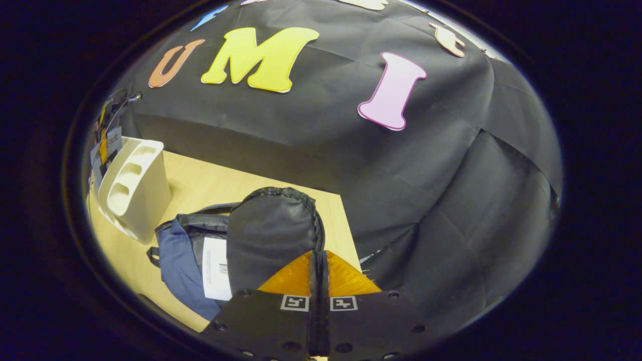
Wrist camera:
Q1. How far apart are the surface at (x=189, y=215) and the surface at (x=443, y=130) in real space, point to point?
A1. I get 88.5 cm.

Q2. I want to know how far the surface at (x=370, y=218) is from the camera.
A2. I'd estimate 74.9 cm.

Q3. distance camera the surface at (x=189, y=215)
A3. 32.0 cm or so.

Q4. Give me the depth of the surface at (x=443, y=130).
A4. Looks like 45.0 cm.

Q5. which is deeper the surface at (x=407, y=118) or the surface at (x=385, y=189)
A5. the surface at (x=385, y=189)

